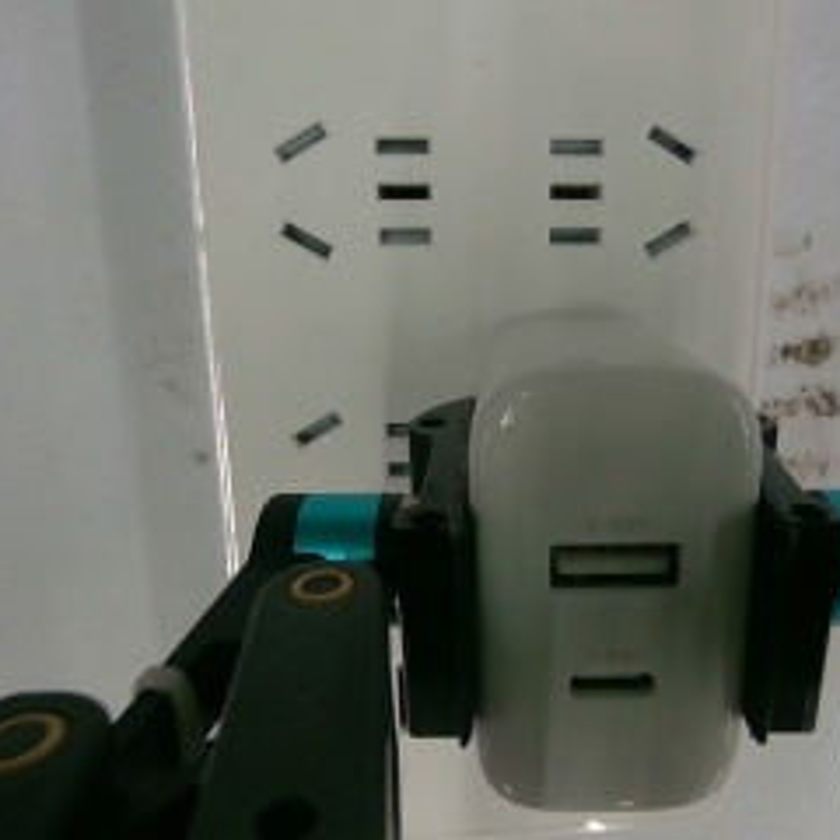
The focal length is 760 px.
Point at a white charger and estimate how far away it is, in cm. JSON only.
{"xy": [614, 428], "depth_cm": 7.7}
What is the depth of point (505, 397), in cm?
7.7
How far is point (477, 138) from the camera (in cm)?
10.9
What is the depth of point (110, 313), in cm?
13.8
